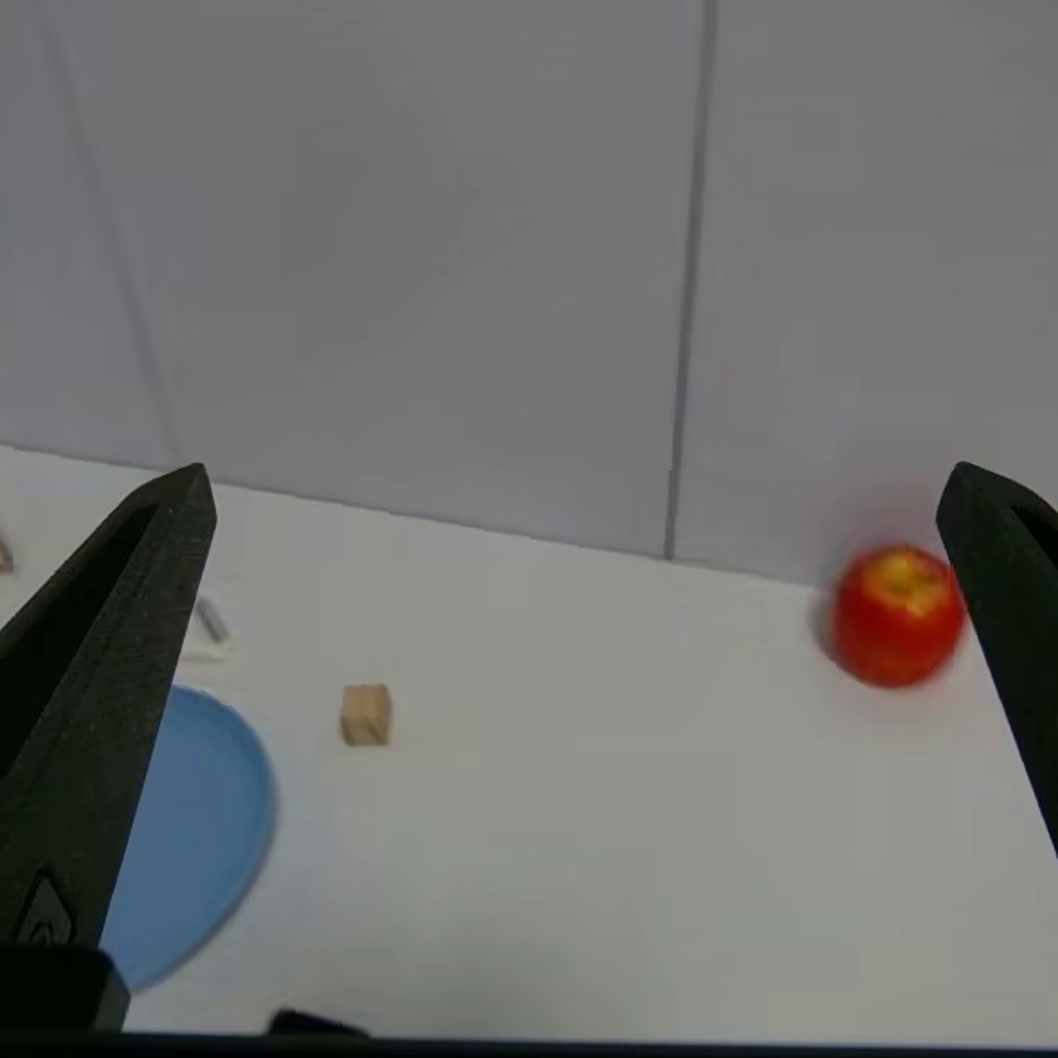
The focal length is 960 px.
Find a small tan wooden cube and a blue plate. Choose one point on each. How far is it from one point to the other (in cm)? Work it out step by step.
Small tan wooden cube: pixel (369, 700), depth ~ 55.3 cm
Blue plate: pixel (206, 805), depth ~ 52.6 cm
Offset in the image plane ~ 10.2 cm
Depth offset = 55.3 - 52.6 = 2.7 cm
Straight-line distance = sqrt(offset in the image plane**2 + depth offset**2) = sqrt(10.2**2 + 2.7**2) = 10.6 cm
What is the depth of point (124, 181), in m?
0.623
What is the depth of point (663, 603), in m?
0.645
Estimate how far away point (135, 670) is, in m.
0.093
